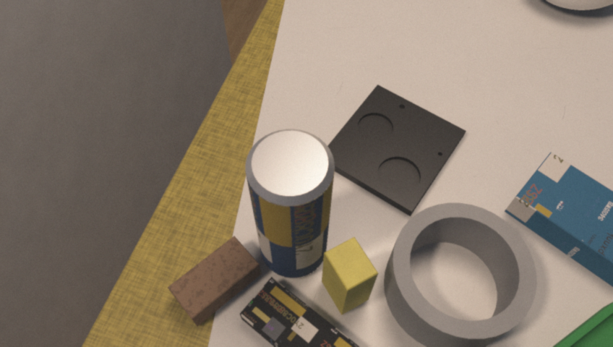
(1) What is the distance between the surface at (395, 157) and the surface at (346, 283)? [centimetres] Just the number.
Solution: 15.3
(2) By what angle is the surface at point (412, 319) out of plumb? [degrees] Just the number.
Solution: 0
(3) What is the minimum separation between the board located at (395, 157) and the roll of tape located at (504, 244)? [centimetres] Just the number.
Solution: 1.6
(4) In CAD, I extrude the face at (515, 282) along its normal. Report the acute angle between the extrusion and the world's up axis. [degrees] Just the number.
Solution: 90
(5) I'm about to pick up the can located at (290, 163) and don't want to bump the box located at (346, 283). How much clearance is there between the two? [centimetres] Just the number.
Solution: 0.9
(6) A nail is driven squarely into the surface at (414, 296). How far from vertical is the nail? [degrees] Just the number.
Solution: 0
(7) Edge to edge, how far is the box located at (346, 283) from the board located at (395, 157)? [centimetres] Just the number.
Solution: 6.8
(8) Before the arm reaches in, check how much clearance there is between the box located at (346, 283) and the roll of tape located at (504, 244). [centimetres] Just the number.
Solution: 1.4
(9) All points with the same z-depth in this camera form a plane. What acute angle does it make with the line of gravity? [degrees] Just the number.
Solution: 60
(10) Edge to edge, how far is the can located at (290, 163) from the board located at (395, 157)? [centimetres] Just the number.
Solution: 5.3
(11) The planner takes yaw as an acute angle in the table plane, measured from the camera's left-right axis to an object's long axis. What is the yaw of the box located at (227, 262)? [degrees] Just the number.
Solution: 42
